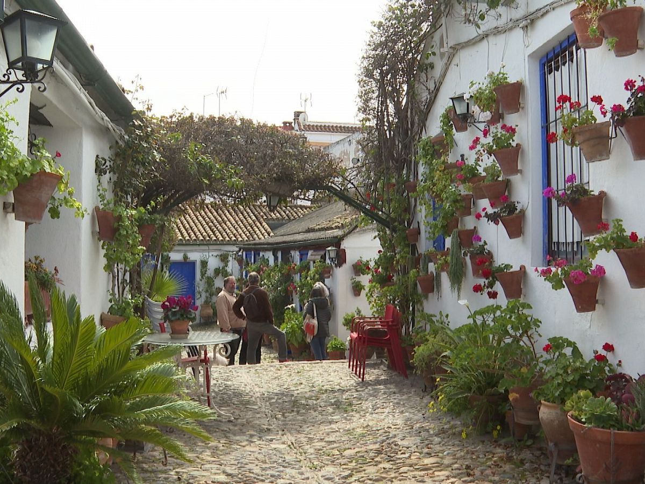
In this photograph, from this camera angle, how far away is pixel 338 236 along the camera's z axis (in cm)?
1549

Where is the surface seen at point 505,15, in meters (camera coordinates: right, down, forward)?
(1.85, -2.30, 7.26)

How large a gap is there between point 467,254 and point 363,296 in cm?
771

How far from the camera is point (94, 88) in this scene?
708 centimetres

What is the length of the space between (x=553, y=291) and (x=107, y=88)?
15.6ft

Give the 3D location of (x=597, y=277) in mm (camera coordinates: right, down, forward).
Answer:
(1968, 252, 5138)

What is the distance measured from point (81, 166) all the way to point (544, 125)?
14.3 ft

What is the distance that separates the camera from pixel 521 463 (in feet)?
17.9

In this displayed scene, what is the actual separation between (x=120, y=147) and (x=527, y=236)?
15.3 ft

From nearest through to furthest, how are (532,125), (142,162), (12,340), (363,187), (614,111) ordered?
1. (12,340)
2. (614,111)
3. (532,125)
4. (142,162)
5. (363,187)

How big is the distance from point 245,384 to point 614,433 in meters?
6.04

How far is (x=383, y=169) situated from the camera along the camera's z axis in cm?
1107

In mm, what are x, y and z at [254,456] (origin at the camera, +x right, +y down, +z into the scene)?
(-590, 1856, 6115)

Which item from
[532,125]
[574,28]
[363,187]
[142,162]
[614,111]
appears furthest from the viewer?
[363,187]

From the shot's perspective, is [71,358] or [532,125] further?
[532,125]

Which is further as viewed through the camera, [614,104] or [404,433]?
[404,433]

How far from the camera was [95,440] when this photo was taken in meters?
4.37

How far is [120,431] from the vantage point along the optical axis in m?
4.01

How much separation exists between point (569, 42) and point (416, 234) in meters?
4.57

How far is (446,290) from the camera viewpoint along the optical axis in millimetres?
9189

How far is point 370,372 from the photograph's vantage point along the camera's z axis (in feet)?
33.6

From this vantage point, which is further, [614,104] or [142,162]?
[142,162]

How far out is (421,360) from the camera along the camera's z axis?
787cm
